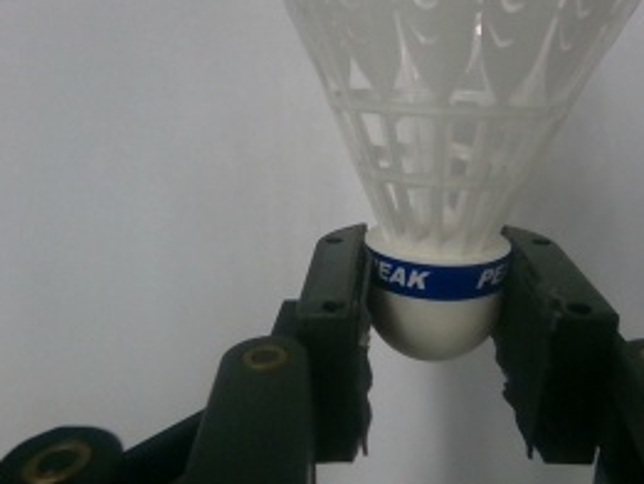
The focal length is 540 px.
In this picture, how far from the camera is the surface at (240, 253) (centimetres)? No need to be exact.
=> 19cm
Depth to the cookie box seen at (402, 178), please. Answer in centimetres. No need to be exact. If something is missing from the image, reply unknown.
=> unknown
From the surface at (351, 62), how far is the surface at (627, 48) (centimetres)? No need to be exact.
=> 16cm
What's the spatial distance between the surface at (289, 72) and the shuttlecock seen at (450, 134) (centimetres)? No need to be exact. If something is missing from the image, reply unknown.
=> 14cm
